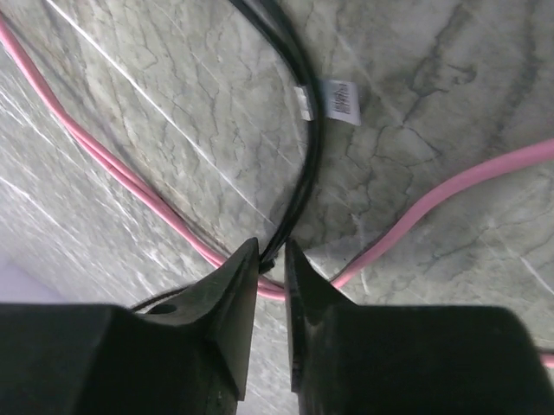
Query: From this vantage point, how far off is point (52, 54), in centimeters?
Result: 14.2 cm
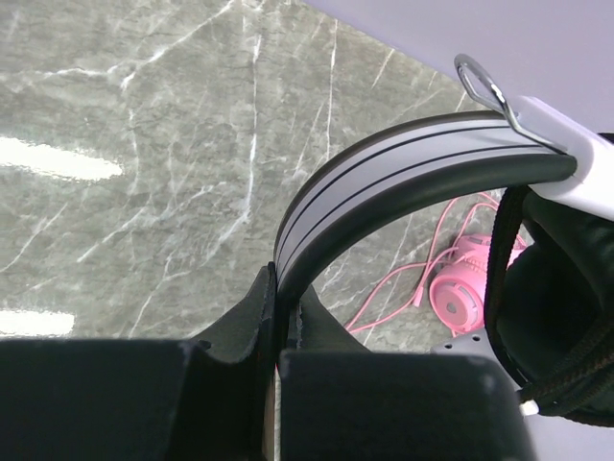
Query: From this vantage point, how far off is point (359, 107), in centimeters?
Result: 49.3 cm
